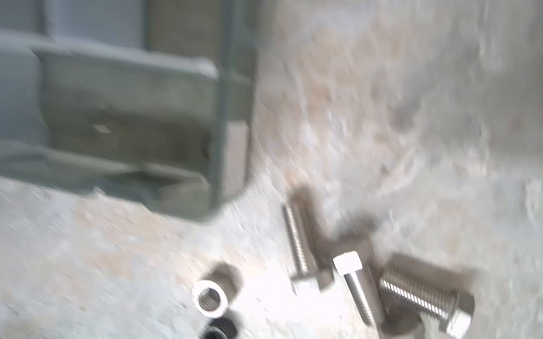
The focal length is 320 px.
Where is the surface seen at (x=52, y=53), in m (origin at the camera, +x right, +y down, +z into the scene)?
(-0.135, -0.068, 0.236)

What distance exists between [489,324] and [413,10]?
0.560 ft

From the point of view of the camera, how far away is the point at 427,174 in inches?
6.49

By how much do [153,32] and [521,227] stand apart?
236mm

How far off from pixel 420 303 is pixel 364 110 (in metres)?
0.11

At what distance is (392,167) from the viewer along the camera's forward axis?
17.1 cm

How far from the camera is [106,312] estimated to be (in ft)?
0.83

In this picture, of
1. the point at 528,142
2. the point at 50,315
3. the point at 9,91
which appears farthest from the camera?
the point at 50,315

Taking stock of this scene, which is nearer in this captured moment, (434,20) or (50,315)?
(434,20)

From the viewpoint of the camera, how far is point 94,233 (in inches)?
9.68

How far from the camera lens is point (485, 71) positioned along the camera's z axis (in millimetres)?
150

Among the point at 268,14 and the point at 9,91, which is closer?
the point at 268,14

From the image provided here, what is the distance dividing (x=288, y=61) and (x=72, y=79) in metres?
0.14

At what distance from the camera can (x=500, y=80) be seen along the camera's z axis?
14.8 cm

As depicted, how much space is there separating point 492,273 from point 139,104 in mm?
233

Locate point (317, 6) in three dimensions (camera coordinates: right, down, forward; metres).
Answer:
(0.026, -0.082, 0.176)

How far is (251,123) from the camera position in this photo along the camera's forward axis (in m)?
0.19

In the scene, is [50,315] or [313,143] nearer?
[313,143]

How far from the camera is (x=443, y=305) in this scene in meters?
0.15

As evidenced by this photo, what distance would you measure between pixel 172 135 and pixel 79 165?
0.07 m

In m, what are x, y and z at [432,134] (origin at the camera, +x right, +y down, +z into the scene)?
(0.088, -0.017, 0.162)

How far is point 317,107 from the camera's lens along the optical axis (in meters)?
0.18

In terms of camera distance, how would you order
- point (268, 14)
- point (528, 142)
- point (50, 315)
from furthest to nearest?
point (50, 315) > point (268, 14) > point (528, 142)
